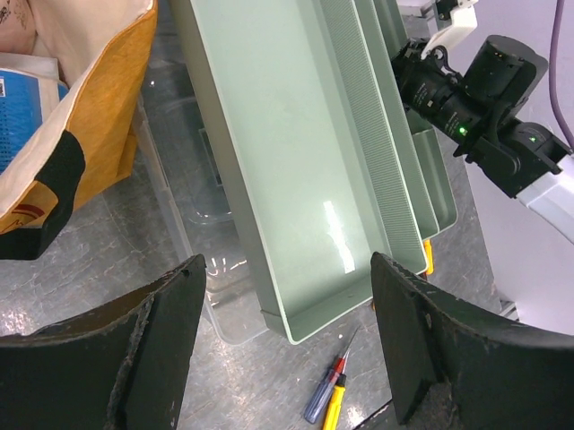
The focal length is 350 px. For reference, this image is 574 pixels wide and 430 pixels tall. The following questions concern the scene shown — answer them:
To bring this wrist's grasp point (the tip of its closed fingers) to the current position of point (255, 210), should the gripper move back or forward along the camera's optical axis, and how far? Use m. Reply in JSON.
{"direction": "forward", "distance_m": 0.109}

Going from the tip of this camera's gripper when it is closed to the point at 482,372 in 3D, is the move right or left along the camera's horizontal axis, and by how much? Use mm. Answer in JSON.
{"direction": "right", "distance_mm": 36}

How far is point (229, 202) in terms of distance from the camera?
28.8 cm

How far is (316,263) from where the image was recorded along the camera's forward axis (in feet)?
1.08

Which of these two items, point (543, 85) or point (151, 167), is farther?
point (543, 85)

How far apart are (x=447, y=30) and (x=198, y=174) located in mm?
353

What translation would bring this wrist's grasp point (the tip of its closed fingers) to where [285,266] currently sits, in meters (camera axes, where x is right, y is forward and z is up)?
(-0.004, 0.163, -0.025)

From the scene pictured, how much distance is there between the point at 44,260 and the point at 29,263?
0.045 ft

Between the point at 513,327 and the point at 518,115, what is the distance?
0.82m

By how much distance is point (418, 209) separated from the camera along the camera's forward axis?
1.543 feet

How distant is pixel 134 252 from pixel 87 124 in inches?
7.92

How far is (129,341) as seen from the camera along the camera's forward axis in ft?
0.26

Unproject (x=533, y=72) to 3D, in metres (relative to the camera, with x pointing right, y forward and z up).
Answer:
(0.246, 0.355, 0.147)

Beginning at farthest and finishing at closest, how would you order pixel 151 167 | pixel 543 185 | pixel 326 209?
pixel 151 167, pixel 543 185, pixel 326 209

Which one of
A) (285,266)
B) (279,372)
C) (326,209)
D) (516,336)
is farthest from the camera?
(279,372)

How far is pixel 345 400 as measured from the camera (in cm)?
56.3

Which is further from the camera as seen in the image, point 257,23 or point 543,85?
point 543,85

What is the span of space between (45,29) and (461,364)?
480 millimetres

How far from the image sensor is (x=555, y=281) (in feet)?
2.48

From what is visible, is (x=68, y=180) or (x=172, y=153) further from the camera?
(x=172, y=153)

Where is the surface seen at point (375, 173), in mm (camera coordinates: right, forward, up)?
(87, 367, 45)

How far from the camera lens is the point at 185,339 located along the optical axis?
119 millimetres

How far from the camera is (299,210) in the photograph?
32.5 centimetres

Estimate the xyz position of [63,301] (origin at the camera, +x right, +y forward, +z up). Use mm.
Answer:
(-253, 384, -95)

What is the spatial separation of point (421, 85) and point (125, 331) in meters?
0.46

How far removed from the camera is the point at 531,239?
0.77 m

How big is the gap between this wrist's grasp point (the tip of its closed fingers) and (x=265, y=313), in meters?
0.16
